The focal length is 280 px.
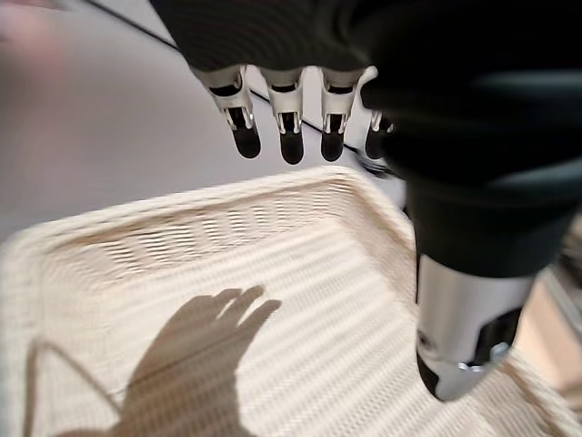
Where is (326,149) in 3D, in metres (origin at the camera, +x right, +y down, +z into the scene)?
(0.018, -0.053, 0.178)

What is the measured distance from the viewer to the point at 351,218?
0.352 metres

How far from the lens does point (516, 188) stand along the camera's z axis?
0.151 ft

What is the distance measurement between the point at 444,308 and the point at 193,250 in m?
0.251

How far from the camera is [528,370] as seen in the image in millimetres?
243

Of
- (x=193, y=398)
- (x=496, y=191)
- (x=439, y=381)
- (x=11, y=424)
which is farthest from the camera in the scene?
(x=193, y=398)

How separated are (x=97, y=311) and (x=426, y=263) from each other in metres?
0.253

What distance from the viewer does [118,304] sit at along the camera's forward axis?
0.778 feet

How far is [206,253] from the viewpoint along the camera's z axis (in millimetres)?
285

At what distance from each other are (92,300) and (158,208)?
0.090 meters

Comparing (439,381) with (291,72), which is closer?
(439,381)

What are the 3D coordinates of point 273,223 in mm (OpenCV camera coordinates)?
(-27, -13, 321)

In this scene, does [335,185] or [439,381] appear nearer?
[439,381]

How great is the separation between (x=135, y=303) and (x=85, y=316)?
0.111ft

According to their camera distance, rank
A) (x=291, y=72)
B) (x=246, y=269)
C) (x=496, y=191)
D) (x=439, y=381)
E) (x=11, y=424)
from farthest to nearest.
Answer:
(x=246, y=269) > (x=11, y=424) > (x=291, y=72) > (x=439, y=381) > (x=496, y=191)

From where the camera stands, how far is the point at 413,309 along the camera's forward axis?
1.015 ft

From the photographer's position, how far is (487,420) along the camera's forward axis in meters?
0.258

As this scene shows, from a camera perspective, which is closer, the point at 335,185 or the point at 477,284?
the point at 477,284

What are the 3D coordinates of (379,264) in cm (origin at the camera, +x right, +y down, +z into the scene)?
(9.6, 3.4, 33.1)

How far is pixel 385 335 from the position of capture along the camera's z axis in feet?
0.948

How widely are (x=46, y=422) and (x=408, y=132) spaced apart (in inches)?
9.48

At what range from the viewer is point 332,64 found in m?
0.072

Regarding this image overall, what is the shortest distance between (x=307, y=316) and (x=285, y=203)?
12.6 cm
